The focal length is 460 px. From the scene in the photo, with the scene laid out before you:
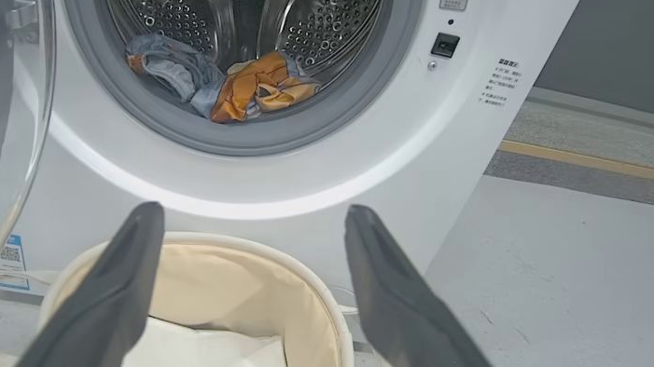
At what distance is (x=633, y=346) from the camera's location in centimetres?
89.7

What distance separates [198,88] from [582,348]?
0.794 meters

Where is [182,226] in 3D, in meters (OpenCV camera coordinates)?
(-0.172, 0.053, 0.529)

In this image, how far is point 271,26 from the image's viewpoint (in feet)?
2.404

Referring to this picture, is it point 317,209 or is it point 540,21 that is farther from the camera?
point 317,209

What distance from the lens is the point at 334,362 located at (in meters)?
0.449

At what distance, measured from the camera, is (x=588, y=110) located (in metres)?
1.579

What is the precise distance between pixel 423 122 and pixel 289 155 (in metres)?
0.147

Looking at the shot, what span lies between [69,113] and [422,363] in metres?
0.481

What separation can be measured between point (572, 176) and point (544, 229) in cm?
29.6

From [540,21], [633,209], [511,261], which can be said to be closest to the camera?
[540,21]

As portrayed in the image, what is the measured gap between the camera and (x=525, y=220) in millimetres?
1166

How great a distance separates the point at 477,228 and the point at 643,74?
92.7 centimetres

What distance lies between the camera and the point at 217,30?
71.3 centimetres

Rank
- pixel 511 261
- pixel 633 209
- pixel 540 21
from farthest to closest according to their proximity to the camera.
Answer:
pixel 633 209
pixel 511 261
pixel 540 21

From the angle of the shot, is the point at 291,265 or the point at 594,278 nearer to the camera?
the point at 291,265

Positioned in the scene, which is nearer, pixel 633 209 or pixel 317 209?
pixel 317 209

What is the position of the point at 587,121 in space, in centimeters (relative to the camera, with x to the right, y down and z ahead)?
(82.2, -19.8, 153.6)

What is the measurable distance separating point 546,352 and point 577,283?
254 millimetres

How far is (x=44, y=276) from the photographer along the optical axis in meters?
0.555

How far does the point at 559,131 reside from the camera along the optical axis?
4.573 ft

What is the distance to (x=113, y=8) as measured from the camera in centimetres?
44.2

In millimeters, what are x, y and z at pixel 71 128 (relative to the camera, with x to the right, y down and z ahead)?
(-273, -59, 456)
